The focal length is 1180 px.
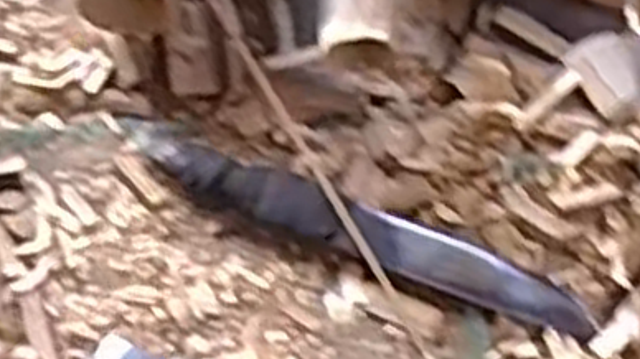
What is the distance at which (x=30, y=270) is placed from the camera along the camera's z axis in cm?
64.8

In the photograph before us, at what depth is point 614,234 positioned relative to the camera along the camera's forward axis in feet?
2.241

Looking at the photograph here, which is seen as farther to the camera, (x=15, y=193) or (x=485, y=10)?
(x=485, y=10)

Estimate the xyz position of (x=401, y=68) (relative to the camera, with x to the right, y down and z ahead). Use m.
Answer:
(0.051, -0.069, 0.735)

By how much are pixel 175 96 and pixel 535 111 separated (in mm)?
219

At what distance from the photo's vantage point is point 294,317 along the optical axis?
2.148ft

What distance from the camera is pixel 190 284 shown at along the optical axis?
657 millimetres

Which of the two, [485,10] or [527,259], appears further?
[485,10]

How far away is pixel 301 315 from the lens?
65.6 cm

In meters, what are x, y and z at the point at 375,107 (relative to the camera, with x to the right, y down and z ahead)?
(0.033, -0.043, 0.709)

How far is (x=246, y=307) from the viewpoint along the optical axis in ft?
2.148

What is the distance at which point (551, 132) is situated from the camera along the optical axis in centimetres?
72.3

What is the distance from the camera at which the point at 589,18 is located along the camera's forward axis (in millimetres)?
750

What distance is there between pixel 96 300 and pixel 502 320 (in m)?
0.227

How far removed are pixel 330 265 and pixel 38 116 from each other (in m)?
0.196

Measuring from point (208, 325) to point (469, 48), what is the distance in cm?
24.1

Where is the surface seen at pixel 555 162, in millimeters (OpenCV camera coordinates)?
(140, -10, 703)

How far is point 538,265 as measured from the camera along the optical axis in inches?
26.62

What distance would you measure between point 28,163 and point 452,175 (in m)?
0.248

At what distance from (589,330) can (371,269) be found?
127mm
